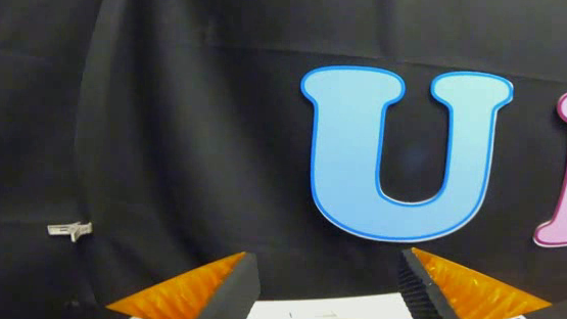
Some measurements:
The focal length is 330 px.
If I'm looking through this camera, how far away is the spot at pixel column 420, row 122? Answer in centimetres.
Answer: The camera sees the spot at pixel column 420, row 122 at a depth of 46.5cm.
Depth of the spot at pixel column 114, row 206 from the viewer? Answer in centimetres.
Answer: The camera sees the spot at pixel column 114, row 206 at a depth of 63.3cm.
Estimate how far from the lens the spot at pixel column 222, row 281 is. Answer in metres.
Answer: Seen from the camera, the spot at pixel column 222, row 281 lies at a depth of 0.130m.
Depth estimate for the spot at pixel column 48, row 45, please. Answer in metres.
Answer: From the lens, the spot at pixel column 48, row 45 is about 0.507m away.
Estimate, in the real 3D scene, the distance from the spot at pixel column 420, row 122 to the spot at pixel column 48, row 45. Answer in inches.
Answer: The actual distance between the spot at pixel column 420, row 122 and the spot at pixel column 48, row 45 is close to 28.6in.
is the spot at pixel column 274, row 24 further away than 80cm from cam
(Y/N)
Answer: N
